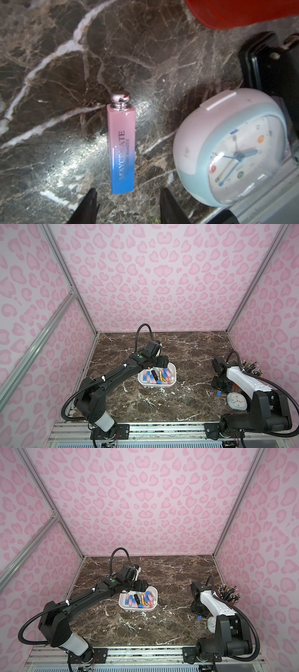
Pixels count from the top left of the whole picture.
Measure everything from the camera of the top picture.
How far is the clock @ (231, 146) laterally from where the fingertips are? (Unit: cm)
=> right by 8.9 centimetres
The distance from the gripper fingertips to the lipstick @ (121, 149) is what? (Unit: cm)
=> approx. 2.4 centimetres
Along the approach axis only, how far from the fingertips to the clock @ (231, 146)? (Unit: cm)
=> approx. 3.5 centimetres
